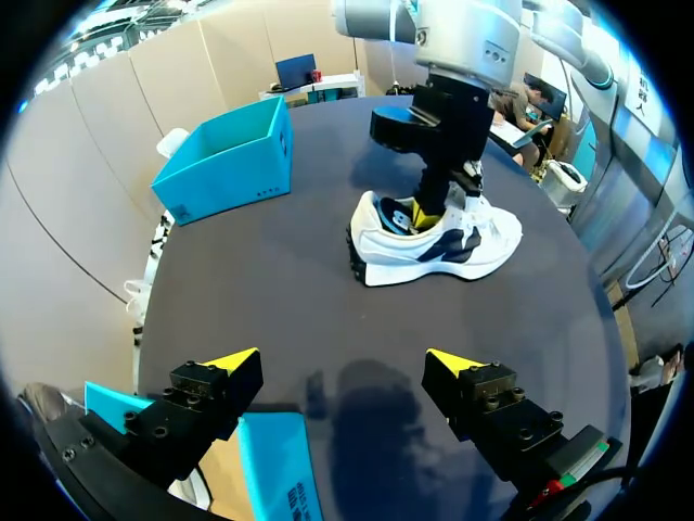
the spot at pixel x=477, y=281 depth (from camera): 31 cm.
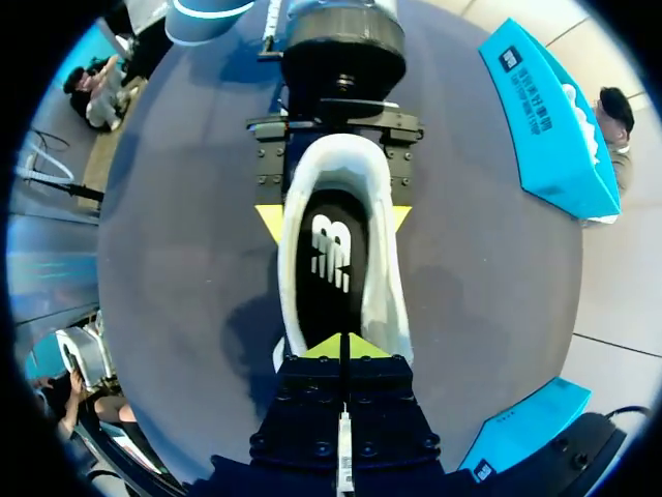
the spot at pixel x=495, y=127 depth (from camera): 24 cm.
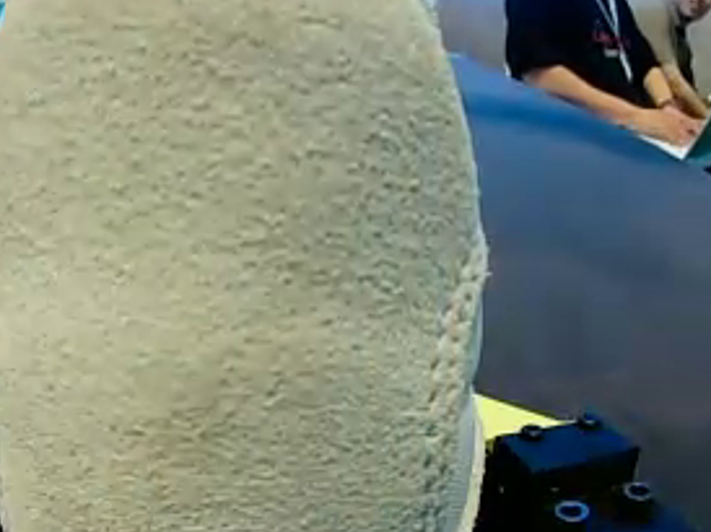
the spot at pixel x=125, y=509 depth (from camera): 5 cm.
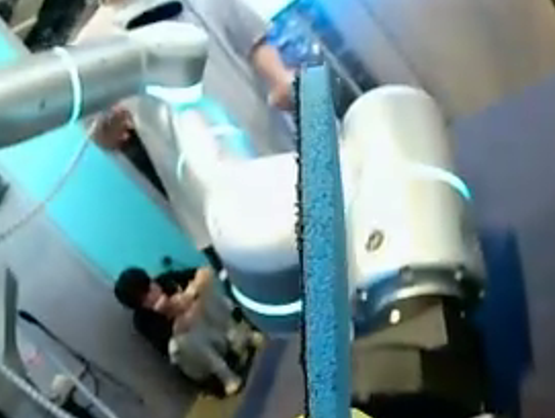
the spot at pixel x=164, y=259 depth (from camera): 260 cm.
